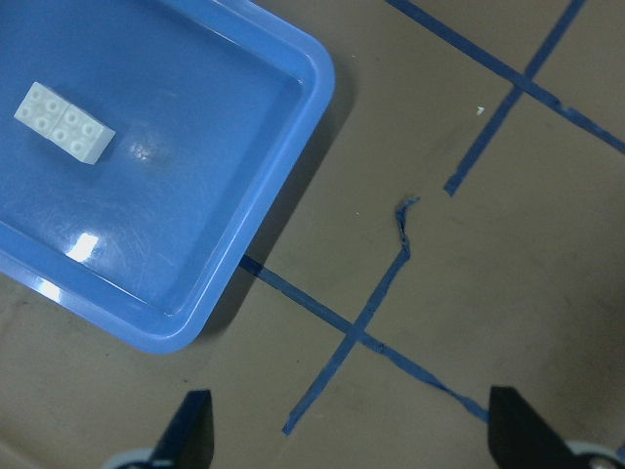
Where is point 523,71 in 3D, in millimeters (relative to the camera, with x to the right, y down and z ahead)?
(164, -128, 355)

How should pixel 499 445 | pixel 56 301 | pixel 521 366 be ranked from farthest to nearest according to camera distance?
pixel 521 366, pixel 56 301, pixel 499 445

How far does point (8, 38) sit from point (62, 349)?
0.258m

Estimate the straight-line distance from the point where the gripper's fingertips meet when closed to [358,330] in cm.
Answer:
21.0

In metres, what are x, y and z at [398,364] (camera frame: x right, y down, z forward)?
(0.068, 0.105, 0.368)

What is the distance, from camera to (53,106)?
0.347 m

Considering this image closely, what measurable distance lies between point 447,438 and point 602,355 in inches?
5.54

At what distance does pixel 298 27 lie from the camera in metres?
0.360

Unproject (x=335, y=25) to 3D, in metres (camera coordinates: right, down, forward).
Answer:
(0.016, -0.165, 0.358)

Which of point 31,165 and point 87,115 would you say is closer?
point 87,115

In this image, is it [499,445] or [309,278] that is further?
[309,278]

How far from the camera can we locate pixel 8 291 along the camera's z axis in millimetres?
376

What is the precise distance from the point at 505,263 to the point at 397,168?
0.114 meters

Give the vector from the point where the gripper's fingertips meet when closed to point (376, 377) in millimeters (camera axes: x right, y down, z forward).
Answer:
(38, 58, 209)

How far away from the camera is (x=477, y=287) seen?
0.363 meters

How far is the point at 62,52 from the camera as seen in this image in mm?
366

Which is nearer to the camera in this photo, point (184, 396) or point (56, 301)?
point (56, 301)

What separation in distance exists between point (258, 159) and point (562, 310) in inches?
10.69

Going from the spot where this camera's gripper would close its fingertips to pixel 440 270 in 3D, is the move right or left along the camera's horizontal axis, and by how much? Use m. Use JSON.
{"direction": "right", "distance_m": 0.089}

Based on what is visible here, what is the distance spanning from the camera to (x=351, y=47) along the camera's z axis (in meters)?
0.359

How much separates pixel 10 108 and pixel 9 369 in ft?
0.710

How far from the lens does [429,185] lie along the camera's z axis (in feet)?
1.184

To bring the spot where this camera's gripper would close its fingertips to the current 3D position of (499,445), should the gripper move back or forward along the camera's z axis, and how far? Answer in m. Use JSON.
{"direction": "back", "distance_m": 0.023}

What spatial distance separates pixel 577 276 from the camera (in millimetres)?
361

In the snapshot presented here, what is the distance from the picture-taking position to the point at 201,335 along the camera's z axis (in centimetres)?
37.1

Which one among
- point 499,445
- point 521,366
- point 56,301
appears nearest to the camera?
point 499,445

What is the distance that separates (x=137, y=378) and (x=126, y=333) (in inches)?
2.17
